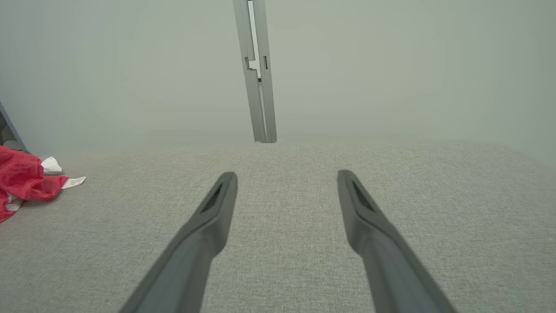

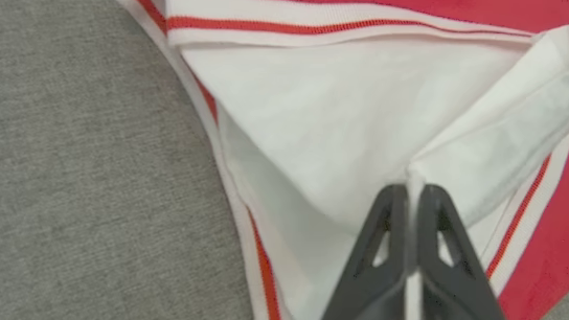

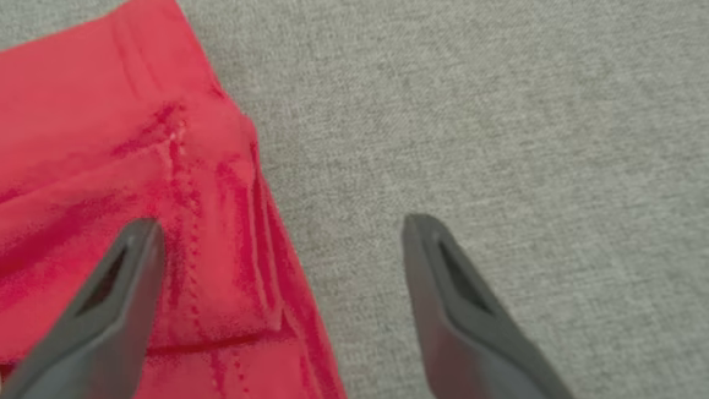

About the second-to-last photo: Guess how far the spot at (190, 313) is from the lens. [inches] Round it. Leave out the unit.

6

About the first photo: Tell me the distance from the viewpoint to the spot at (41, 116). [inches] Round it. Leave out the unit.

37

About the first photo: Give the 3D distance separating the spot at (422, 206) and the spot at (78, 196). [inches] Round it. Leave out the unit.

19

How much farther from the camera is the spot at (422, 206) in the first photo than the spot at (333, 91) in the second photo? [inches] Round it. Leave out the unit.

5

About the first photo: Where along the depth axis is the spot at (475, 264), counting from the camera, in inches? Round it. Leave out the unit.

9

